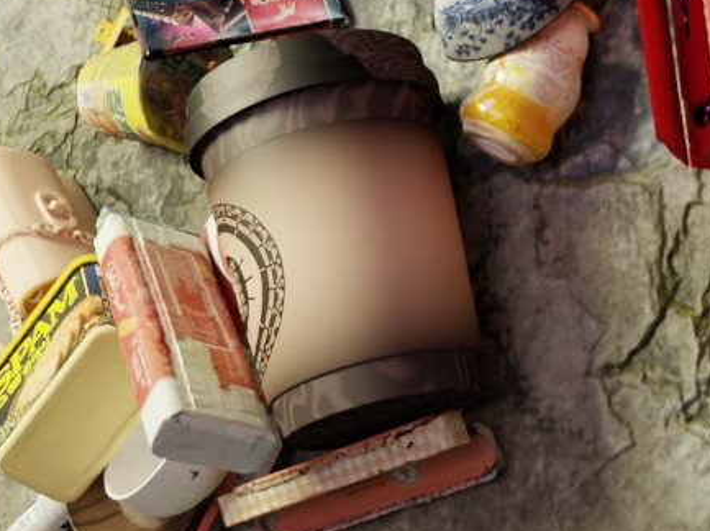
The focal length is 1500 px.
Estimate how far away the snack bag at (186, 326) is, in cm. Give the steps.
Endpoints: (132, 216), (227, 473)
True size ≈ 17.6 cm
Apparent size = √((227 − 132)² + (473 − 216)²) = 274 px
Distance = focal length × true size ÷ apparent size = 1500 × 17.6 ÷ 274 = 96.4 cm
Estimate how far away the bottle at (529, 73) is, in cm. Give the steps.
Endpoints: (583, 2), (488, 155)
True size ≈ 11.4 cm
Apparent size = √((583 − 488)² + (155 − 2)²) = 180 px
Distance = focal length × true size ÷ apparent size = 1500 × 11.4 ÷ 180 = 95.0 cm
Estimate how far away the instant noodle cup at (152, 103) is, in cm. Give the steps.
Endpoints: (87, 60), (227, 59)
True size ≈ 10.8 cm
Apparent size = √((227 − 87)² + (60 − 59)²) = 140 px
Distance = focal length × true size ÷ apparent size = 1500 × 10.8 ÷ 140 = 115.7 cm
